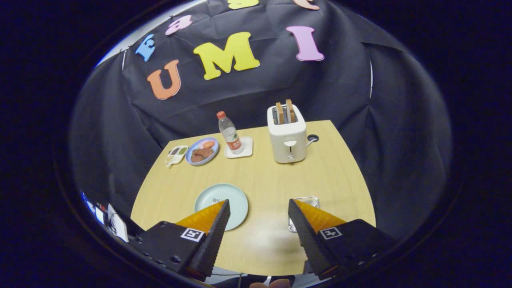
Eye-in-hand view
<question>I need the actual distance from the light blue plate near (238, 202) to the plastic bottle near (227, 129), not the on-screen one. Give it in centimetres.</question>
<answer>about 31.3 centimeters</answer>
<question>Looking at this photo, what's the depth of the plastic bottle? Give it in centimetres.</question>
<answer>about 48.9 centimeters</answer>
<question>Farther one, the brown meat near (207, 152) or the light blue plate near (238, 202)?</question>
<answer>the brown meat</answer>
